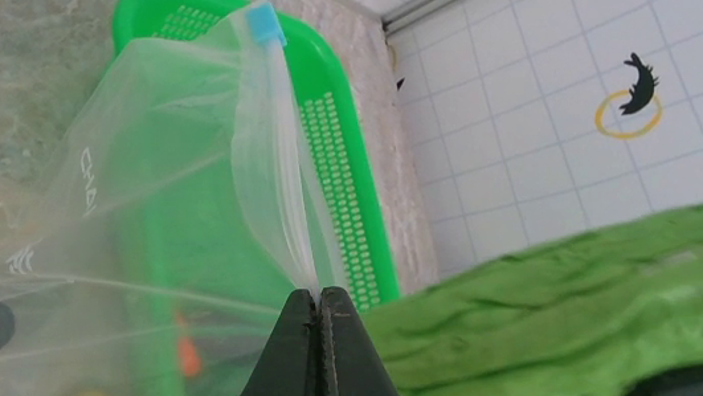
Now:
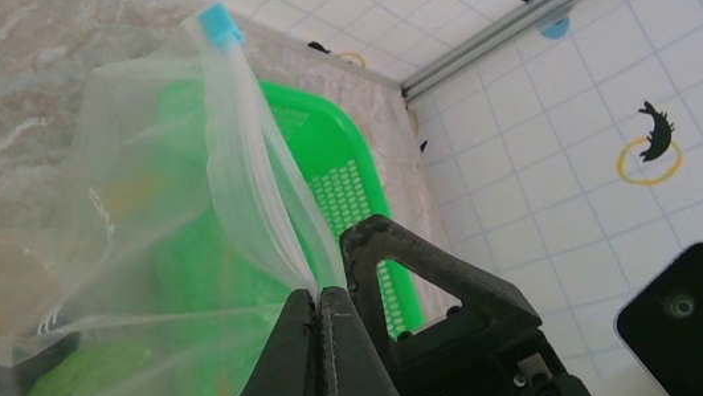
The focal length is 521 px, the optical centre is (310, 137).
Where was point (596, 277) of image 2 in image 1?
[561, 226]
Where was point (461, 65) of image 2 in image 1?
[447, 1]
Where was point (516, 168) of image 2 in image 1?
[493, 113]
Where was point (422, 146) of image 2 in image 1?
[399, 83]
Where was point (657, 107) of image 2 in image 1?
[643, 60]
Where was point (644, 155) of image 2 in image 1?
[623, 108]
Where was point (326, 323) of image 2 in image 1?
on the gripper
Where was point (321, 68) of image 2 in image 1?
out of view
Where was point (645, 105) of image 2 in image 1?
[632, 56]
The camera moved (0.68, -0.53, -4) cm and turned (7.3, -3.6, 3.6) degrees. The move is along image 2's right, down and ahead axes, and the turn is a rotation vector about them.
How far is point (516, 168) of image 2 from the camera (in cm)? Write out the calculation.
Same point in image 1: (493, 113)
Lens distortion: small
Without the rotation = (493, 113) rotated by (-7.3, 3.6, -3.6) degrees = (531, 167)
Shift in x = 531 - 516 = 15 px
Pixels from centre = 531 - 310 = 221 px
Depth = (focal length * move right - pixels from centre * move ahead) / shift = (521 * 0.68 - 221 * (-4)) / 15 = (354.28 - (-884)) / 15 = 1238.28 / 15 = 82.6 cm
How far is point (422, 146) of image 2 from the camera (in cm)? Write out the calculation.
Same point in image 1: (399, 83)
Lens distortion: small
Without the rotation = (399, 83) rotated by (-7.3, 3.6, -3.6) degrees = (431, 143)
Shift in x = 431 - 422 = 9 px, too small to triangulate
Depth ≈ 98.0 cm
